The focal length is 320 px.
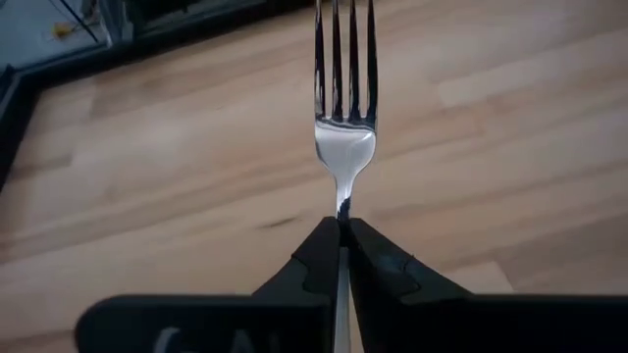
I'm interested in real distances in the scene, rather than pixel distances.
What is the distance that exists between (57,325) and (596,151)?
275mm

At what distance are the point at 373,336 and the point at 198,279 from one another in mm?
102

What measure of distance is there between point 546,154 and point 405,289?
145mm

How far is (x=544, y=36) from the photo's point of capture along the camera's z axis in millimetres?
209

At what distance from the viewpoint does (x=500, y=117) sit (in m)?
0.179

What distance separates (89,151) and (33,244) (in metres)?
0.063

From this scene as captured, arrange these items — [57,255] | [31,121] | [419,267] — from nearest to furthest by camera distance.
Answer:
[419,267]
[57,255]
[31,121]

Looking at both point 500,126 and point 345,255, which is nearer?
point 345,255

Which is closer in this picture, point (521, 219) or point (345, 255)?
point (345, 255)

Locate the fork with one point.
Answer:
[342,117]

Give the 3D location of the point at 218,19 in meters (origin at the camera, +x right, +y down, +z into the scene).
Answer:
(-0.088, -0.144, 0.283)

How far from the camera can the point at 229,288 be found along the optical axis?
0.473 feet

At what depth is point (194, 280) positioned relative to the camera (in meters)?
0.149

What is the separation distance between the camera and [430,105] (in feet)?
0.634

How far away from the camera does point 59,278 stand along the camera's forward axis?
16.2 centimetres

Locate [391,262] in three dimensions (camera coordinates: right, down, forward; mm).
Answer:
(17, 19, 73)

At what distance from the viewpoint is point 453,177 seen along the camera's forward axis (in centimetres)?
15.8

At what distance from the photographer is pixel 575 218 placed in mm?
136
